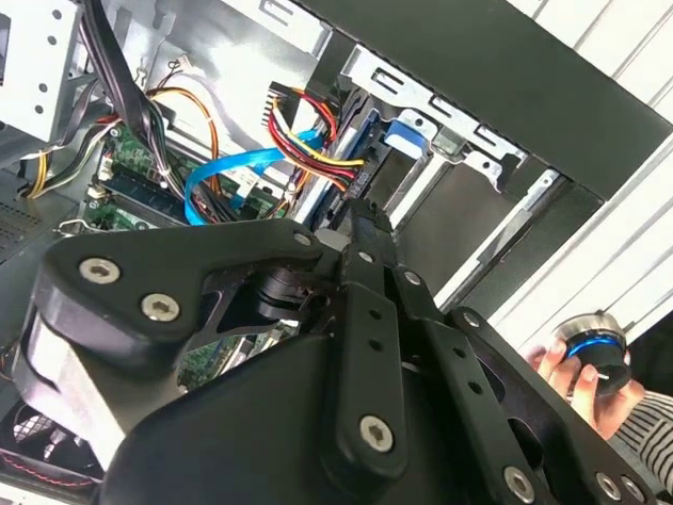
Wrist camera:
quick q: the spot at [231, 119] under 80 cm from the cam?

yes

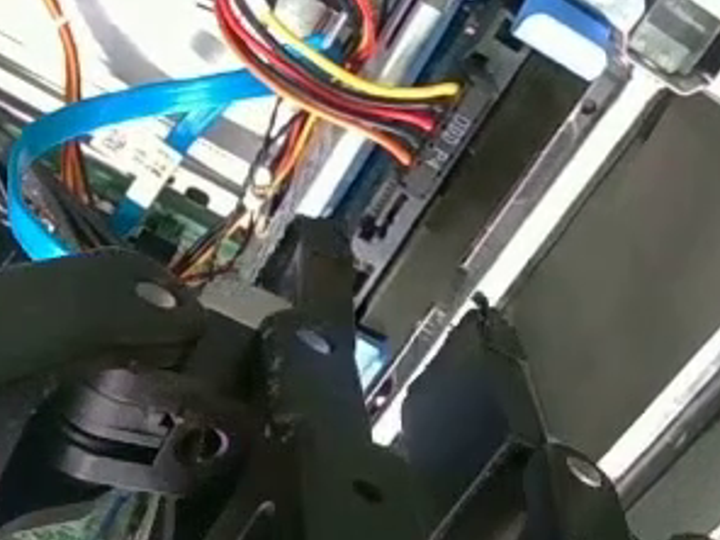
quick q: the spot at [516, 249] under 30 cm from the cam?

yes

